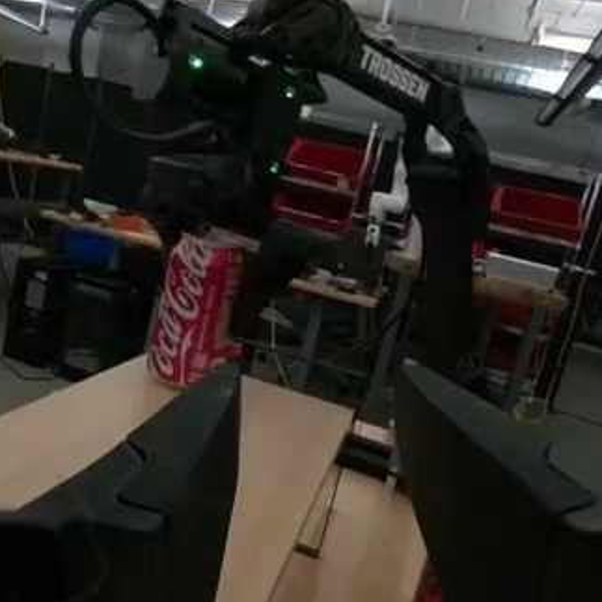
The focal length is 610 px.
The red can at (191, 347): left or right of the hand?
=> left
Teleop check — nudging the hand 21 in forward, would it still be short of the red can at (191, 347)? Reply YES or NO.
=> NO
